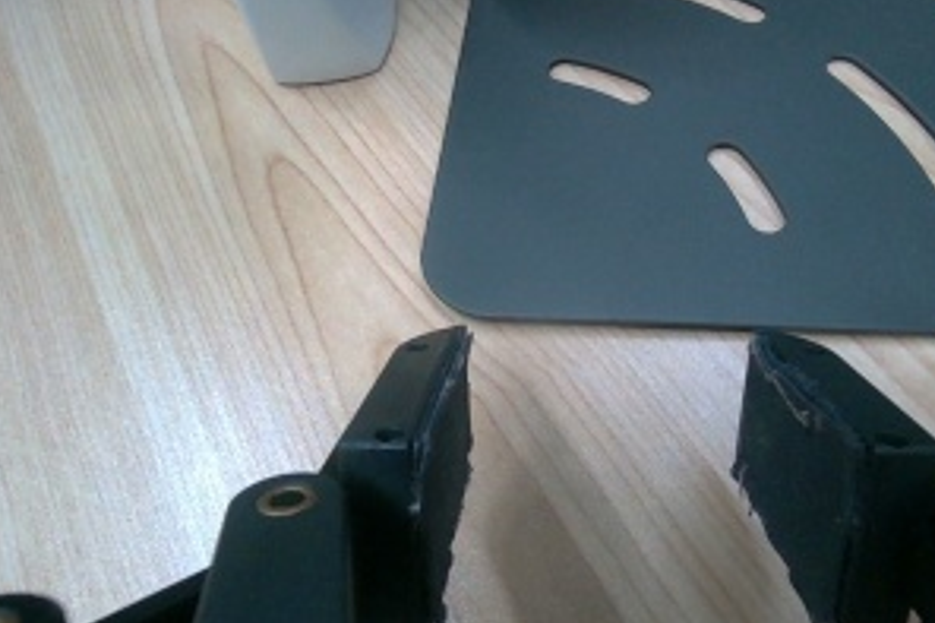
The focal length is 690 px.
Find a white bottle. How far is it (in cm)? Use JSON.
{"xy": [320, 14], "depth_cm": 15.8}
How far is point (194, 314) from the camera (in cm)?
14.1
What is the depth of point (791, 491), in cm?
7.9
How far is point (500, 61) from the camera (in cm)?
16.9
